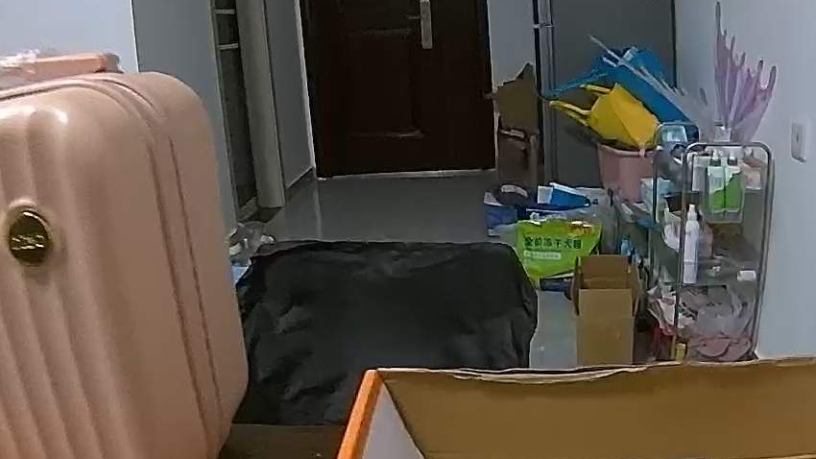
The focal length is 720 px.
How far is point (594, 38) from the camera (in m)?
2.587
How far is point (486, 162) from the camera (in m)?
4.668
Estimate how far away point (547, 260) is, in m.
2.451
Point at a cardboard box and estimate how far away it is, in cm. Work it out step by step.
Location: (602, 283)
Opposite edges: (575, 311), (636, 311)
Apparent size = 636 - 575 = 61 px
Real size ~ 17.2 cm
Distance from the camera = focal length * real size / apparent size = 720 * 17.2 / 61 = 203.0 cm
